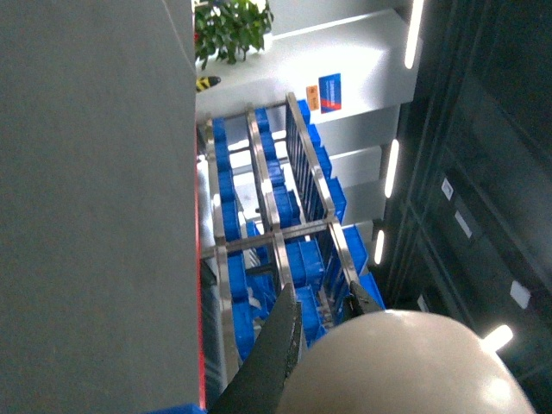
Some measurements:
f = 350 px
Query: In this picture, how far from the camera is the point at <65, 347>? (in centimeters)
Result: about 30.3 cm
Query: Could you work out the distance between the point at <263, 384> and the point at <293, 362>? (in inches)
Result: about 0.5 in
